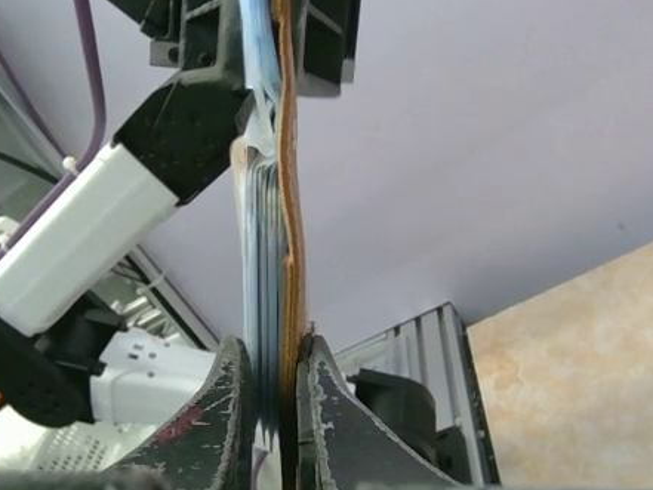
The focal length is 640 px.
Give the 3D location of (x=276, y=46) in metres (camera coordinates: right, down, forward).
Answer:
(-0.010, -0.038, 0.122)

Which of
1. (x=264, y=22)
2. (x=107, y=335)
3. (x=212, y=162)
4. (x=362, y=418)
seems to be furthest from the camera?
(x=107, y=335)

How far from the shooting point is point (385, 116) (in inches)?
27.29

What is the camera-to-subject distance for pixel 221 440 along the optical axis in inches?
3.35

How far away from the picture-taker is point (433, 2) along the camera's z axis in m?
0.637

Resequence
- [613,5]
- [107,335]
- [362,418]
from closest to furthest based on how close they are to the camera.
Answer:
[362,418], [107,335], [613,5]

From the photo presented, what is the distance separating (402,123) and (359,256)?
0.171 m

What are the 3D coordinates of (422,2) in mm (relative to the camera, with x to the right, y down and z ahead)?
(94, -238, 637)

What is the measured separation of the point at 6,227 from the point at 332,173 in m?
0.860

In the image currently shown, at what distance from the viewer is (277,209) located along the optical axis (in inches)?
4.84

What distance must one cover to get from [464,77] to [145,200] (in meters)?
0.405

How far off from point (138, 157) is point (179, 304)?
46.0cm

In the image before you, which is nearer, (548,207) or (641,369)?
(641,369)

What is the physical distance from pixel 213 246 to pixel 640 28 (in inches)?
20.06

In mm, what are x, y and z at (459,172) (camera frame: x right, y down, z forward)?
(146, -80, 718)

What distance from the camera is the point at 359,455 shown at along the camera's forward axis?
8.1 centimetres

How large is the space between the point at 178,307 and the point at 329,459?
75.2 cm

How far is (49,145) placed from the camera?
2.315ft

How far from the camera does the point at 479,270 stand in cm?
77.3

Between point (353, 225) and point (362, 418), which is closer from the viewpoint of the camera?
point (362, 418)

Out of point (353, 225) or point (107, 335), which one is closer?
point (107, 335)

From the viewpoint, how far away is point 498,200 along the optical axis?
729 mm

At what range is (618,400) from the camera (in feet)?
1.777
